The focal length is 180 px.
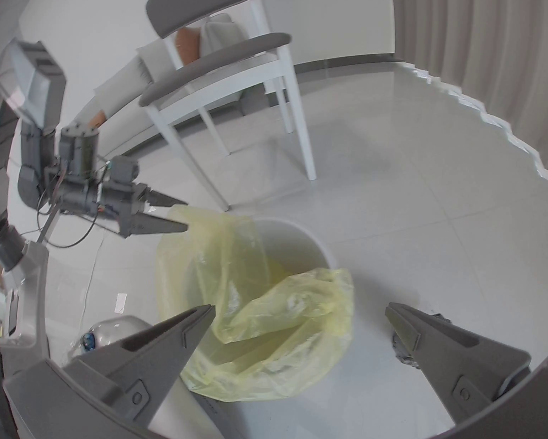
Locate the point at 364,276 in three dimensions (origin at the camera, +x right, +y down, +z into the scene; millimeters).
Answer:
(214, 139, 400)

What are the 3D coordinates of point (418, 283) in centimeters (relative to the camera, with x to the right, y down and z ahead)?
(33.3, 15.4, 33.9)

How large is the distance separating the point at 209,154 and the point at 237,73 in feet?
2.323

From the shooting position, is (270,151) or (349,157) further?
(270,151)

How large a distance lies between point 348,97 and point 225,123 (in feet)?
2.733

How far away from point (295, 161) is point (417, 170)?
1.513 ft

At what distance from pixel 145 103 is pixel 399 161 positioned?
2.556ft

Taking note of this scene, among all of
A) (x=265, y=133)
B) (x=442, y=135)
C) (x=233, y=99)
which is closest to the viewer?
(x=442, y=135)

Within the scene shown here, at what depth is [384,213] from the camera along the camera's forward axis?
469 mm

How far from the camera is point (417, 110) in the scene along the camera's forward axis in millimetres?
698

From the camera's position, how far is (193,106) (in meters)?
0.382

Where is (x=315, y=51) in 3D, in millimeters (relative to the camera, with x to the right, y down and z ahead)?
(329, -1545, 1291)

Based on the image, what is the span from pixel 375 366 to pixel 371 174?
21.76 inches

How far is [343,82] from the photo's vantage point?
1.105 m

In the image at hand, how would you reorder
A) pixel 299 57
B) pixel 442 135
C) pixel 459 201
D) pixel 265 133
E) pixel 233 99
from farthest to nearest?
1. pixel 299 57
2. pixel 233 99
3. pixel 265 133
4. pixel 442 135
5. pixel 459 201

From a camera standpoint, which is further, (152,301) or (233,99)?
(233,99)

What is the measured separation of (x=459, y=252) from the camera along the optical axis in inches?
12.95

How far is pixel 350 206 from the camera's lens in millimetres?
519

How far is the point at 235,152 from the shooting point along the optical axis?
90.1 cm

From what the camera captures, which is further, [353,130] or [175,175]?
[175,175]

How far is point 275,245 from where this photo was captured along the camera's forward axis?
0.318 meters

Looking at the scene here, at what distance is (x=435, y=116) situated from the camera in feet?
2.085

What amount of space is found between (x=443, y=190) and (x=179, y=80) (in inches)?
30.82
